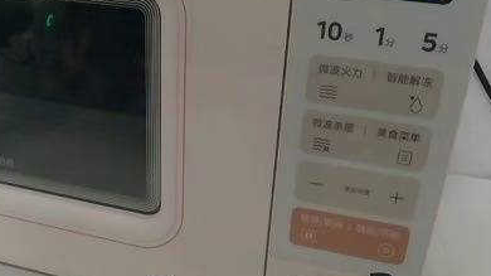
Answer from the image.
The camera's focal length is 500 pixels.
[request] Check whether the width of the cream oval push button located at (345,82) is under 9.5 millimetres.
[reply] No
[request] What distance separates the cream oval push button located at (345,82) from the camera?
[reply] 22.6 centimetres
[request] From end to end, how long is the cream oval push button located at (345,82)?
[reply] 5.9 centimetres
